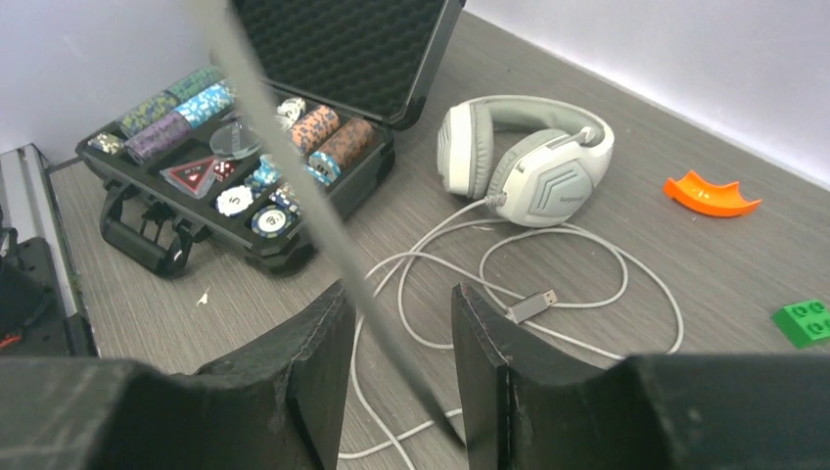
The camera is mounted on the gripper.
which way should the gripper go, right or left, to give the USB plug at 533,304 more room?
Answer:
left
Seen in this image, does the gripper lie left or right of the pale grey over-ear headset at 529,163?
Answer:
left
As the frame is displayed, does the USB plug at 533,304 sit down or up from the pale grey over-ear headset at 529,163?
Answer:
down
